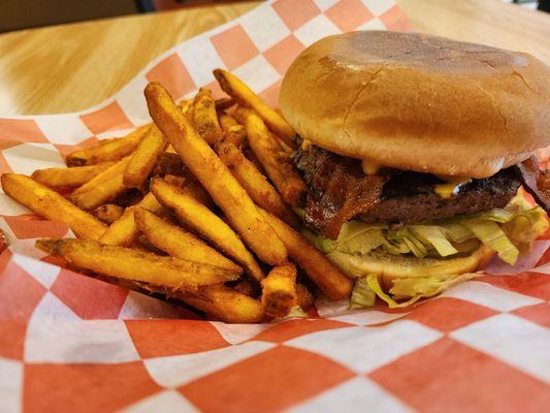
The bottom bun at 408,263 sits thirty-six centimetres from the camera.
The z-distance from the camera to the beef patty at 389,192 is thirty-four centimetres.
